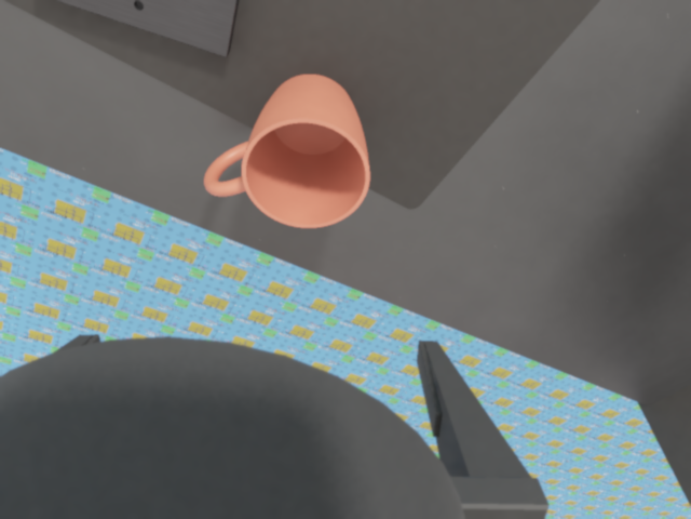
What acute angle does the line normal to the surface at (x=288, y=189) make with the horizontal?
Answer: 4°
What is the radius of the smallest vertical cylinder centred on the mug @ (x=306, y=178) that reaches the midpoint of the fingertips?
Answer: 0.07 metres
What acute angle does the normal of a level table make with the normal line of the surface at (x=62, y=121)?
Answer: 0°
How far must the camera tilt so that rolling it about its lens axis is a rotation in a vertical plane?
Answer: 47°
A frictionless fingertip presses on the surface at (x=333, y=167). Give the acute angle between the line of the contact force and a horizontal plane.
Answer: 8°
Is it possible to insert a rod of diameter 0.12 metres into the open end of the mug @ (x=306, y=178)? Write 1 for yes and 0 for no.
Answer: 0
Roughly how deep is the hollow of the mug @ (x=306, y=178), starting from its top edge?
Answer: 0.08 metres
